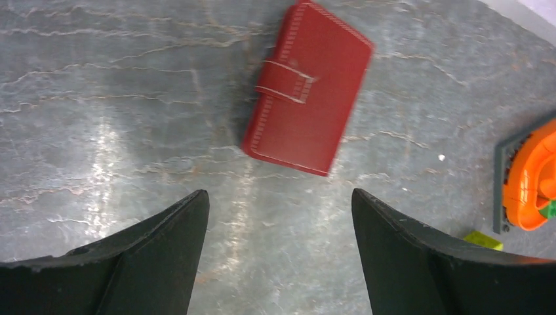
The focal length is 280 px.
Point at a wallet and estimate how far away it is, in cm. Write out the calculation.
Pixel: (317, 63)
Opposite edges: (278, 163), (334, 15)
Span in the image = √((334 − 278)² + (163 − 15)²) = 158 px
Actual span ≈ 10.3 cm
Depth = focal length × actual span ÷ span in the image = 280 × 10.3 ÷ 158 = 18.3 cm
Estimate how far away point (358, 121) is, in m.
0.238
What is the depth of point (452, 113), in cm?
28.2
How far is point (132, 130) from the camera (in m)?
0.171
